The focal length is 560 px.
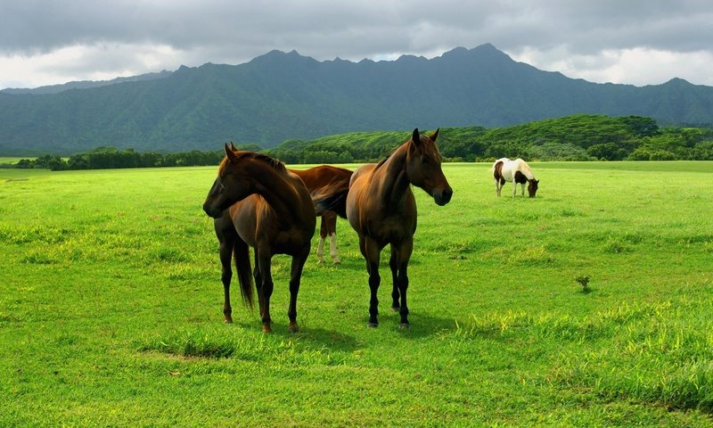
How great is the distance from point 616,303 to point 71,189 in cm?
2851

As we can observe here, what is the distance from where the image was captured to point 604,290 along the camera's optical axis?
10.2 metres

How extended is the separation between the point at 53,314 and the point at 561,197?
71.0ft

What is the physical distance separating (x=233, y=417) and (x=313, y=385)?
0.95 m

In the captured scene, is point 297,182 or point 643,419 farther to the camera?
point 297,182

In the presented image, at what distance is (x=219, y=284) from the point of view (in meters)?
11.5

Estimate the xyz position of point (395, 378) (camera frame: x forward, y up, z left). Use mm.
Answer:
(5875, -1737, -410)

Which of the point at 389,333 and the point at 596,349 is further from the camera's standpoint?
the point at 389,333

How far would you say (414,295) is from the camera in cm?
1040

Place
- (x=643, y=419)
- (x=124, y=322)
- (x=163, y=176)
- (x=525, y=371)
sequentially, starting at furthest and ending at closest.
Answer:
1. (x=163, y=176)
2. (x=124, y=322)
3. (x=525, y=371)
4. (x=643, y=419)

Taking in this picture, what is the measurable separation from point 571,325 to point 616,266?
6396 mm

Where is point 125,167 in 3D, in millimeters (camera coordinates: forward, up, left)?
(69375, 5838, 28854)

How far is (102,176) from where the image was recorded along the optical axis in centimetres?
4381

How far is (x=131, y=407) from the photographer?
17.3 ft

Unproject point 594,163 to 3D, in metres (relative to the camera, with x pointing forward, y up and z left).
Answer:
(64.38, 5.83, -27.60)

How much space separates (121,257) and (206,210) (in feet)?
22.3

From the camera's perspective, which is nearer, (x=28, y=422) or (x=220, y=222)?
(x=28, y=422)

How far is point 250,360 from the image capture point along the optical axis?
6.58 m

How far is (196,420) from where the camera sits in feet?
16.3

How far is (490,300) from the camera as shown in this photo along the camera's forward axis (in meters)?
9.82

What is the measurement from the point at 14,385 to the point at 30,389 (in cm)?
23

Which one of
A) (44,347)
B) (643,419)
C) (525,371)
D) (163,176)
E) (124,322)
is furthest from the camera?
(163,176)

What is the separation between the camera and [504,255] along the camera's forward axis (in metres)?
13.7
